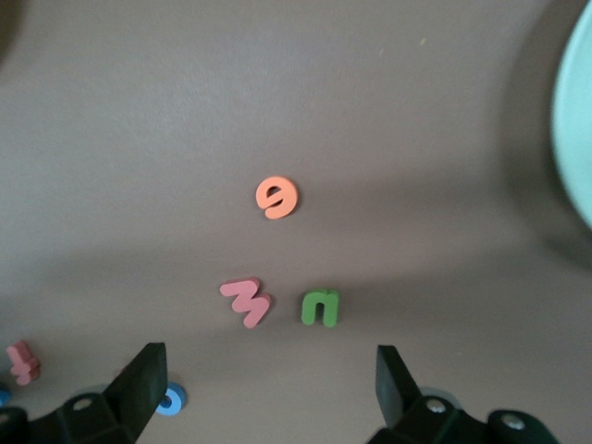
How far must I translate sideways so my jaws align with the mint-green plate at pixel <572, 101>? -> Right by 15 cm.
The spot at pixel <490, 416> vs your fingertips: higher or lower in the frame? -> Lower.
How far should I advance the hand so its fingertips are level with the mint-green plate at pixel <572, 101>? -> Roughly 3 cm.
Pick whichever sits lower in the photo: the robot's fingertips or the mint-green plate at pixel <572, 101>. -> The robot's fingertips.
